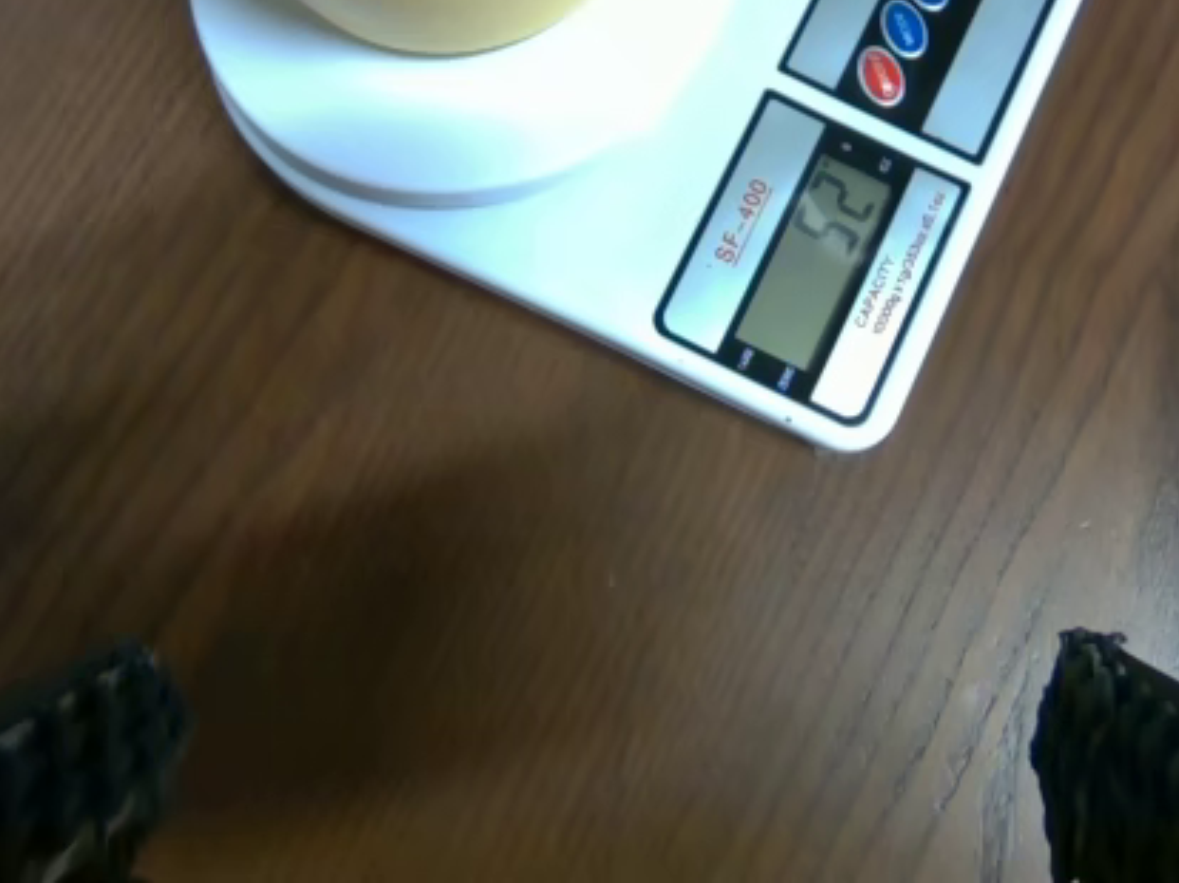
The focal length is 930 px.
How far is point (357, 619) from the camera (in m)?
0.23
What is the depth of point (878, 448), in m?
0.23
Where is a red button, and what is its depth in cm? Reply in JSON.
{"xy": [878, 69], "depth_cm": 23.0}
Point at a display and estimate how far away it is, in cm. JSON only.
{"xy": [841, 212], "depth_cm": 22.4}
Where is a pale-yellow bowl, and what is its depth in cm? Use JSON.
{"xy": [485, 4], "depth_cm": 18.8}
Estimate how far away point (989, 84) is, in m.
0.23
